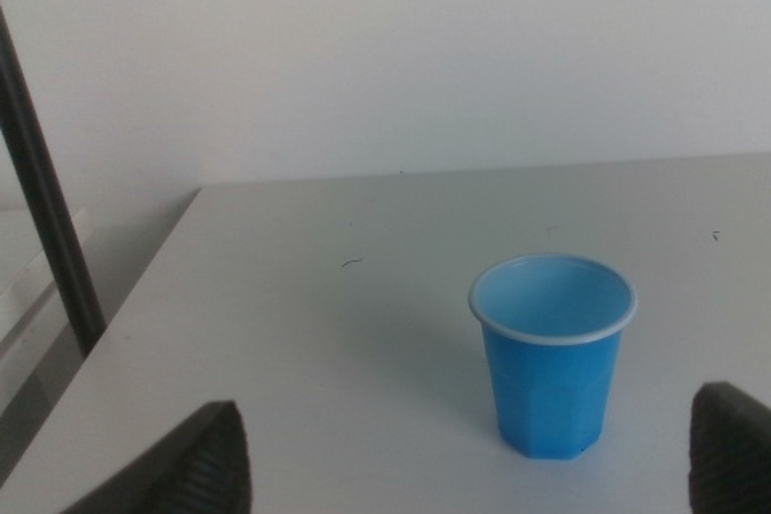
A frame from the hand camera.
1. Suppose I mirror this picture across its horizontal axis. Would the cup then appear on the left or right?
right
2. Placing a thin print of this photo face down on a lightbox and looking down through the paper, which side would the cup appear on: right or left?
left
